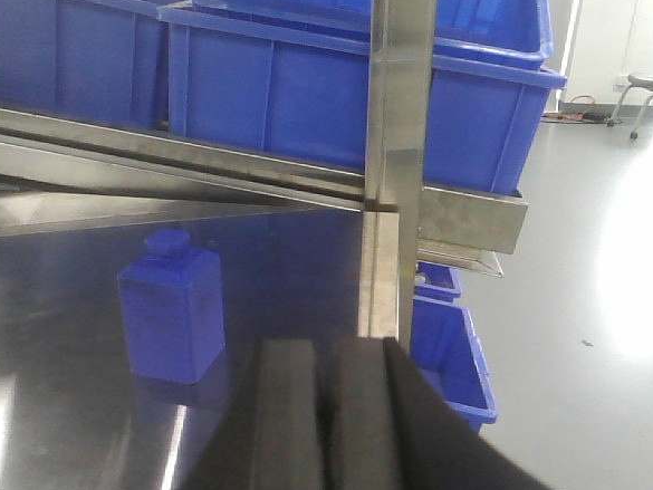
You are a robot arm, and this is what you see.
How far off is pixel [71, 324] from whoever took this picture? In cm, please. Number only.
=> 39.3
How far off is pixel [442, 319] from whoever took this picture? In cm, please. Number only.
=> 122.7
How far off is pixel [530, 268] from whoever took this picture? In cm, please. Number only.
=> 217.6
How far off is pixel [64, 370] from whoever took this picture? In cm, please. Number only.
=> 34.7
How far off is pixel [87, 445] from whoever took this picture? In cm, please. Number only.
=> 29.3
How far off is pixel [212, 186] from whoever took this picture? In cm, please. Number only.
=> 64.0
